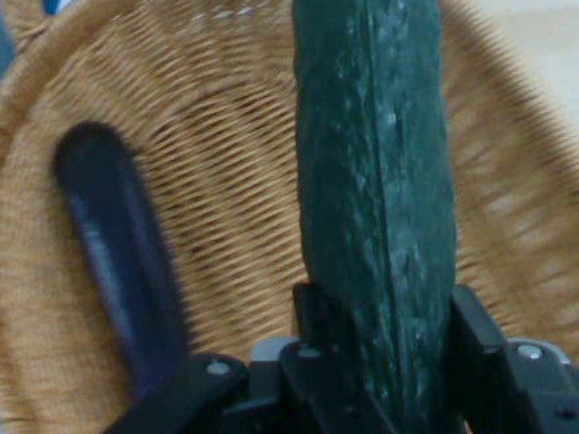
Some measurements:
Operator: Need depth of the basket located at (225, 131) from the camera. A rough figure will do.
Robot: 0.42 metres
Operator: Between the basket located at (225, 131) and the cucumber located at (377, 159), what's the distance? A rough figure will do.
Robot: 0.27 metres
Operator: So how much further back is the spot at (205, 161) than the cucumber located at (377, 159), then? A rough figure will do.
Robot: 0.26 metres
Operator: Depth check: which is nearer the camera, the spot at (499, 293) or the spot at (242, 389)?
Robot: the spot at (242, 389)
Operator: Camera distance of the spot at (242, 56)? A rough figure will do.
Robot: 0.42 metres
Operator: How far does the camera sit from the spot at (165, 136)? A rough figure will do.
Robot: 0.43 metres
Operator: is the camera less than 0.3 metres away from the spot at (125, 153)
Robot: no
